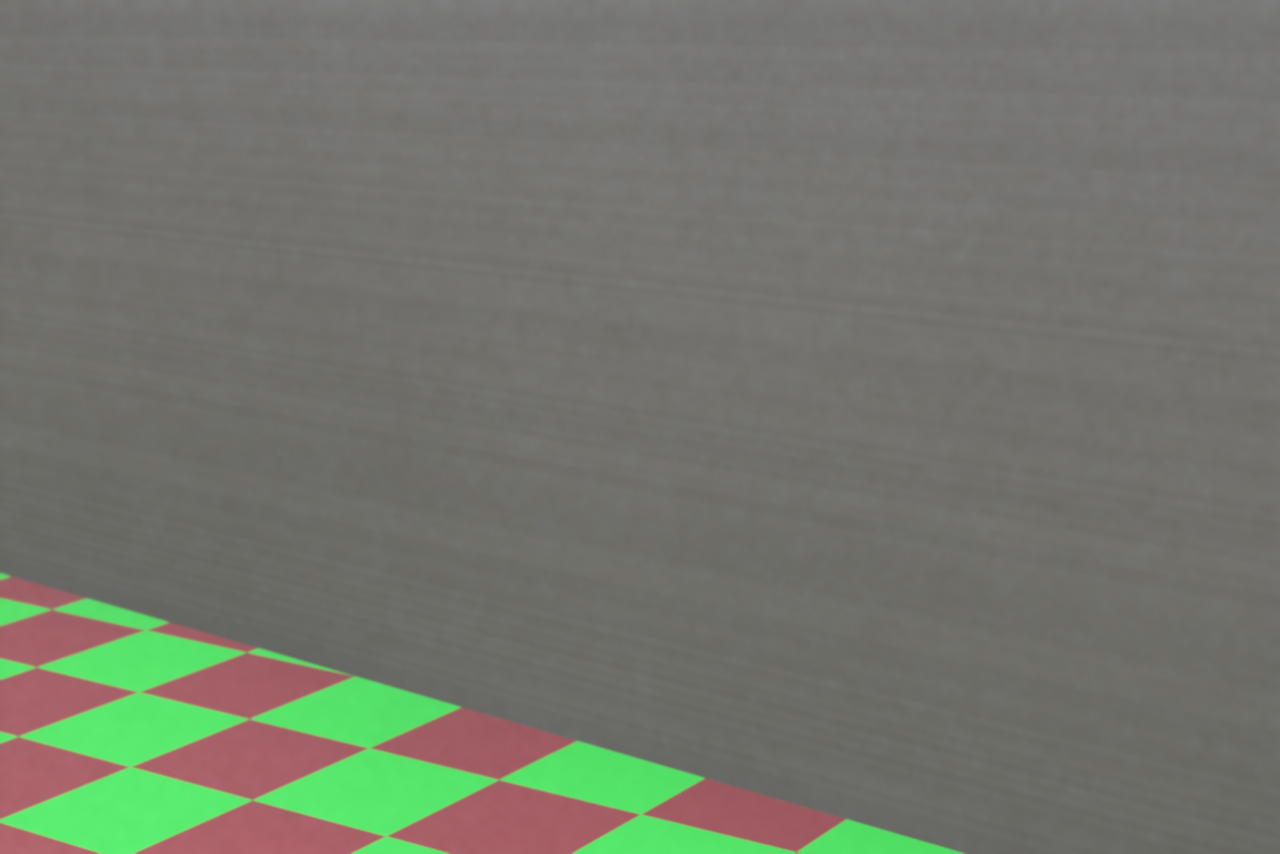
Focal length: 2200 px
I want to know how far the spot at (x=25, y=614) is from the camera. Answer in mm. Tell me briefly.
The spot at (x=25, y=614) is at a depth of 272 mm.
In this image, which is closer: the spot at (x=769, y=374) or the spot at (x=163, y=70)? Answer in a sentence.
Measured from the camera, the closer of the spot at (x=769, y=374) and the spot at (x=163, y=70) is the spot at (x=769, y=374).
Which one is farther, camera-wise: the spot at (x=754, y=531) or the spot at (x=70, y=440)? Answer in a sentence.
Looking at the spot at (x=754, y=531) and the spot at (x=70, y=440), the one further back is the spot at (x=70, y=440).
